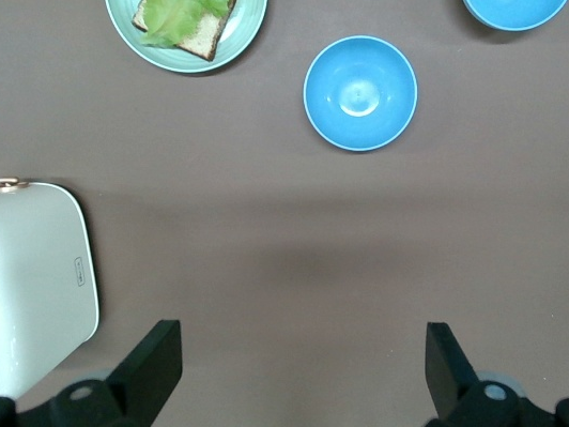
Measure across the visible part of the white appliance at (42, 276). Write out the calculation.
Actual size ~ 23.6 cm
Edges: (42, 183), (42, 378)
Size in the image = 378 - 183 = 195 px
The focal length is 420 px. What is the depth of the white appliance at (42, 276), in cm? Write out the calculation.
Depth = focal length * actual size / size in the image = 420 * 23.6 / 195 = 50.8 cm
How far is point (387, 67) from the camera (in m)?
0.51
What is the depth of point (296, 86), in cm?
54.1
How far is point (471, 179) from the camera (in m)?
0.56
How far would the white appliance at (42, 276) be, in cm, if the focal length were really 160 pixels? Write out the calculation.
Depth = focal length * actual size / size in the image = 160 * 23.6 / 195 = 19.4 cm
